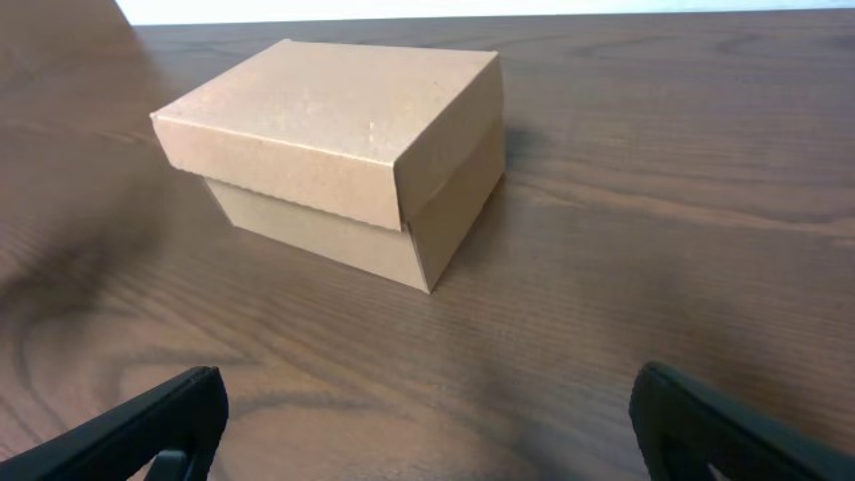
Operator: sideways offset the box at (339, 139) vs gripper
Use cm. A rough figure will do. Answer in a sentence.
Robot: To line the gripper up with the box at (339, 139), it needs to move 4 centimetres left.
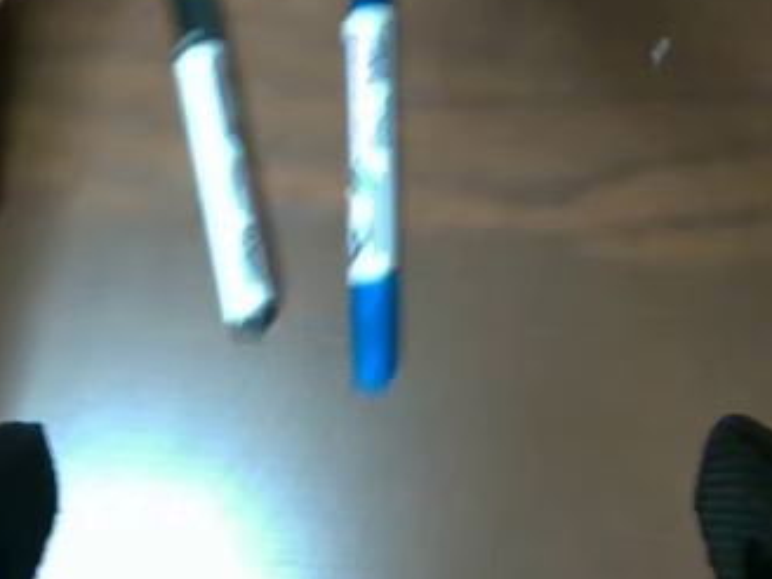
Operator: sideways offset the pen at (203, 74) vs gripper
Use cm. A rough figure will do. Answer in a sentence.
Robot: To line the gripper up with the pen at (203, 74), it needs to move 6 centimetres left.
